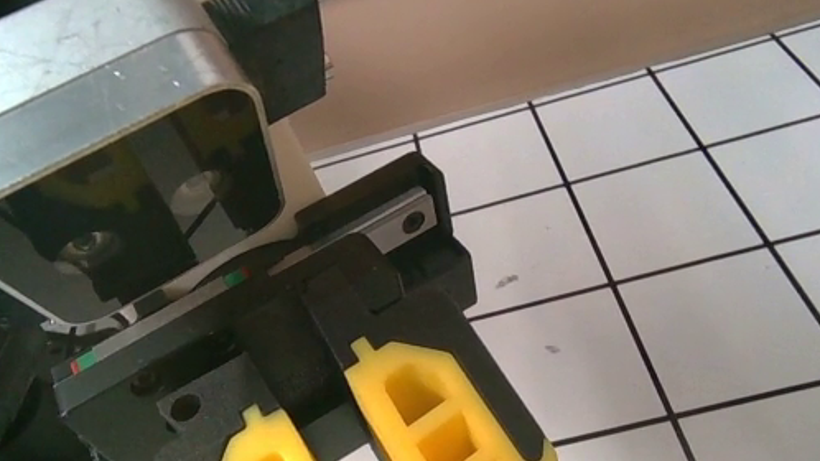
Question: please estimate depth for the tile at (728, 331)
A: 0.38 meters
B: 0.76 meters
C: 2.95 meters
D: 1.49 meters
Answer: A

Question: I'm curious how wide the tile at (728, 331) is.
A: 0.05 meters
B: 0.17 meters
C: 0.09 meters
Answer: C

